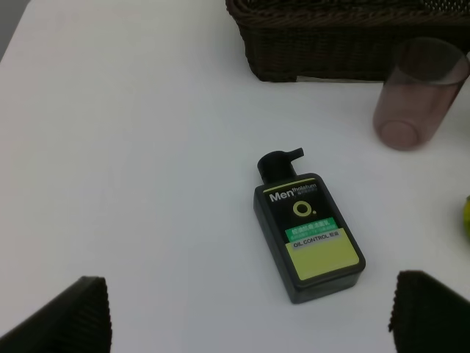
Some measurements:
measured fingertip distance to the pump bottle at (308, 238): 25.9 centimeters
